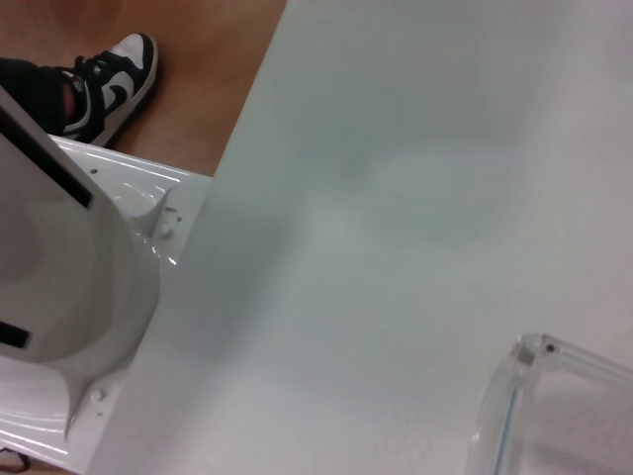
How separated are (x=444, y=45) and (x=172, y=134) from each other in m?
0.79

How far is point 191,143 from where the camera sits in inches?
38.37

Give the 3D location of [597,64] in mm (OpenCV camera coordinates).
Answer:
(111, -71, 245)

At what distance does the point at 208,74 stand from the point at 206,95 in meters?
0.04

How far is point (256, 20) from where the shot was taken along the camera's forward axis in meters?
1.04

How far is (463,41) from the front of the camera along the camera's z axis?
0.832 feet

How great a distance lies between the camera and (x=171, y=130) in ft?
3.21

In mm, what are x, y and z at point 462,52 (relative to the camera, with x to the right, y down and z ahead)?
(58, -78, 252)

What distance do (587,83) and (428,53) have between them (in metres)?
0.07

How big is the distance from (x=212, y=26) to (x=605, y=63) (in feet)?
2.98

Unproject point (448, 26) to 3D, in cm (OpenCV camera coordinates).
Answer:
(5.3, -9.0, 25.6)

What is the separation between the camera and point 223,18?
3.425 ft

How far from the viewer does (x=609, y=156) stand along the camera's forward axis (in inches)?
9.40

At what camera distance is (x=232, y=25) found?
1.04 m

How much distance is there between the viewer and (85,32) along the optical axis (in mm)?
1075

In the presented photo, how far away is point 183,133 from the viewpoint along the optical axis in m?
0.98
